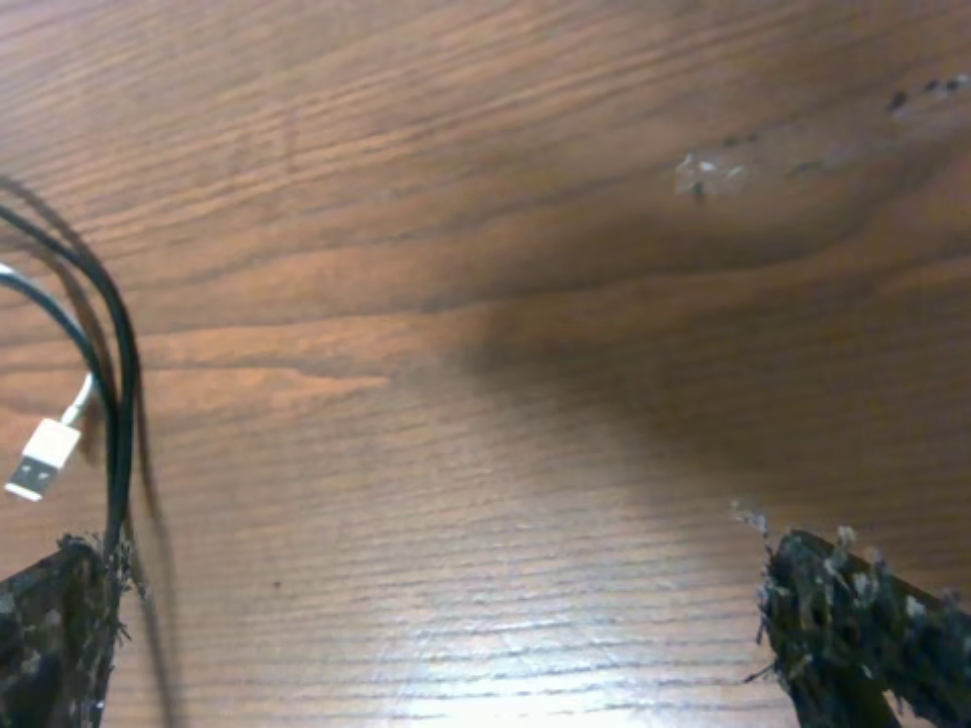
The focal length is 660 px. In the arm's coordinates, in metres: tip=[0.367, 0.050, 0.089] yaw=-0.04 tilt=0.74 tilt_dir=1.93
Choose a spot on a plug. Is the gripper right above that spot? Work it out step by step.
Plug: at (53, 441)
Going straight down, the gripper lands at: (540, 562)
Offset right in the picture ≈ -0.185 m
Offset up in the picture ≈ 0.040 m
Picture right, in the arm's axes = (cos(yaw), sin(yaw)) = (cos(-0.04), sin(-0.04)) = (0.999, -0.040)
Picture up, in the arm's axes = (-sin(yaw), cos(yaw)) = (0.040, 0.999)
Move = offset right × picture right + offset up × picture up = -0.185 × (0.999, -0.040) + 0.040 × (0.040, 0.999) = (-0.183, 0.047) m
New position = tip + move = (0.367, 0.050) + (-0.183, 0.047) = (0.184, 0.097) m
Length of the move = √((-0.183)² + 0.047²) = 0.189 m
Lined up (within 0.02 m)? 0.189 ≥ 0.02, so no
